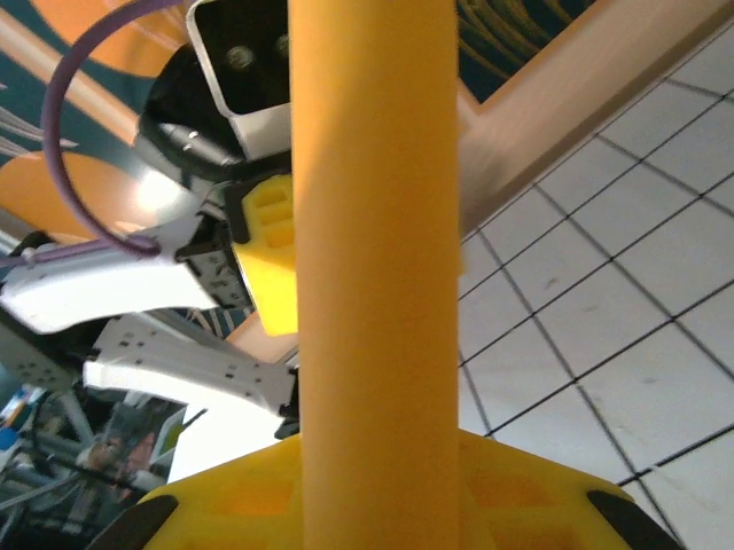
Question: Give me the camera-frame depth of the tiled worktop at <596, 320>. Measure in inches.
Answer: 17.7 in from the camera.

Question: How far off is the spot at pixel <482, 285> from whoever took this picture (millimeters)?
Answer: Looks like 600 mm.

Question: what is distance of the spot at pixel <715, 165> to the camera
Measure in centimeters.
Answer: Looks like 45.5 cm.

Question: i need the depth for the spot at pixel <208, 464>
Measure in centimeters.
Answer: I'd estimate 85.0 cm.

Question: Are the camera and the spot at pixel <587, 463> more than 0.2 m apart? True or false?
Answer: true

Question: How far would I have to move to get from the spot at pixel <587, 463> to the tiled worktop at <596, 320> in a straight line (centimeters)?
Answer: About 14.2 cm, straight-line.

